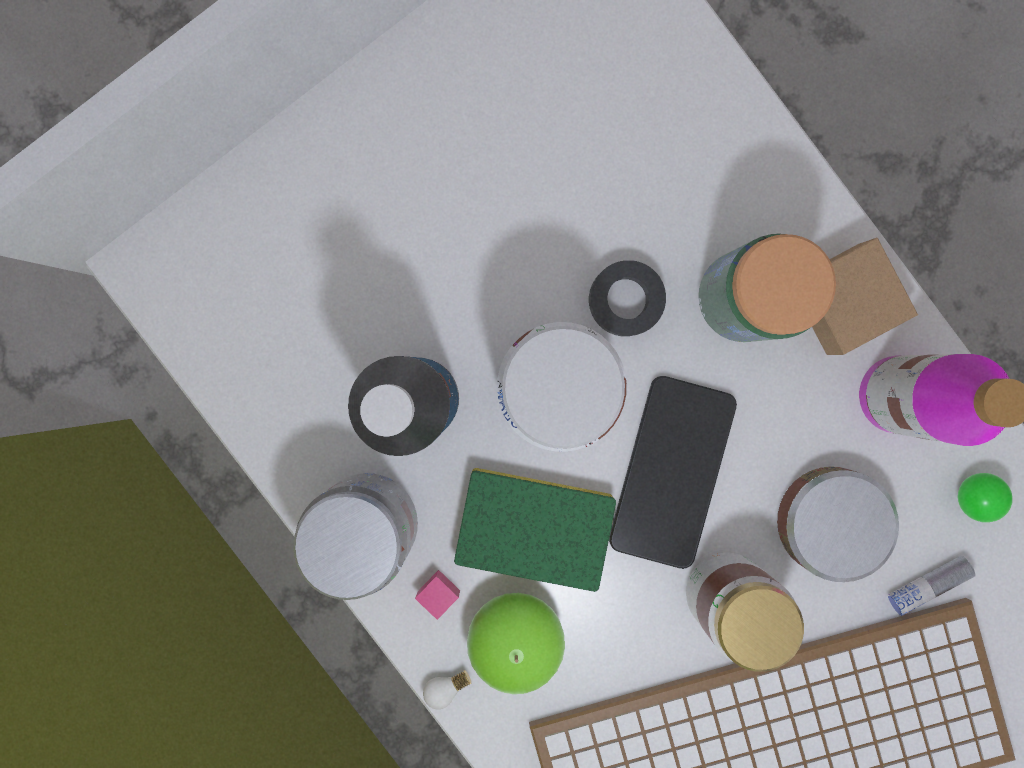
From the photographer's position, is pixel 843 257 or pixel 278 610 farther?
pixel 278 610

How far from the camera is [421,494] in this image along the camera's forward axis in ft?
2.464

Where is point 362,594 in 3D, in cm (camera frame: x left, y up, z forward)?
(10.2, -14.3, 64.9)

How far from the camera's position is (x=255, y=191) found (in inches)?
29.35

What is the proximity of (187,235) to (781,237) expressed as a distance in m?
0.447

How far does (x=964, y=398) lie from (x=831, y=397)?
5.79 inches

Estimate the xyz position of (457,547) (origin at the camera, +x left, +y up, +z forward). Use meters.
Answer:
(0.041, -0.124, 0.726)

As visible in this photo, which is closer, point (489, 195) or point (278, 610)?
point (489, 195)

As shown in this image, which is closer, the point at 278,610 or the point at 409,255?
the point at 409,255

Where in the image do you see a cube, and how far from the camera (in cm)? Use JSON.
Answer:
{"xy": [437, 594], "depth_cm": 72.9}

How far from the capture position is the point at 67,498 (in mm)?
1129

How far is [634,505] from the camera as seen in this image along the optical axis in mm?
744

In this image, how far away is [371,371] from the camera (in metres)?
0.601

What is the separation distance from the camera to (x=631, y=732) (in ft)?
2.422

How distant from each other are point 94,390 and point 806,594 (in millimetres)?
1135

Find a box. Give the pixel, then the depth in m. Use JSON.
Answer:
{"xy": [863, 299], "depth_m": 0.709}

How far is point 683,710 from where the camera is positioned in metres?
0.738

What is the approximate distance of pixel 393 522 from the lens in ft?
2.131

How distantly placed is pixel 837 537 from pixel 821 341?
151mm
